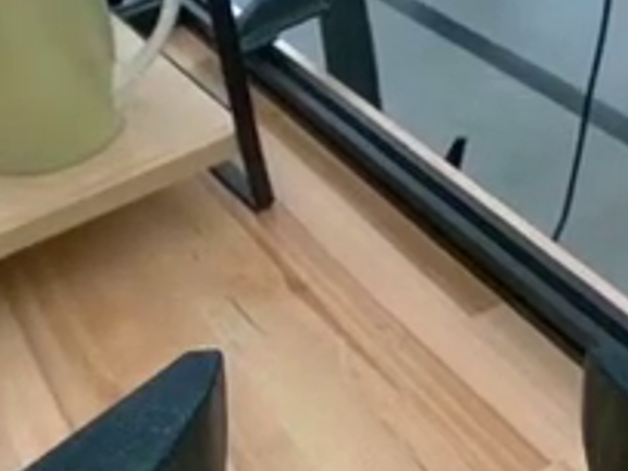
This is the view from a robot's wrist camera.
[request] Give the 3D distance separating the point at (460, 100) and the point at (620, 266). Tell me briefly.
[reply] About 0.61 m.
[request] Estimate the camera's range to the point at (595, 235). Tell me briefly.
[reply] Estimated at 1.69 m.
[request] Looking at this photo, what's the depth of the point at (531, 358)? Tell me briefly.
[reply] It's about 0.40 m away.
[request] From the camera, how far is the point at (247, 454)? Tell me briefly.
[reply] The depth is 0.38 m.
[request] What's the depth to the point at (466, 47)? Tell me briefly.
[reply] Roughly 2.28 m from the viewpoint.
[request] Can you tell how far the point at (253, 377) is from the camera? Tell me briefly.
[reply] Roughly 0.41 m from the viewpoint.
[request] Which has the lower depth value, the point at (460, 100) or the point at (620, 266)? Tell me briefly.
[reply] The point at (620, 266) is closer.
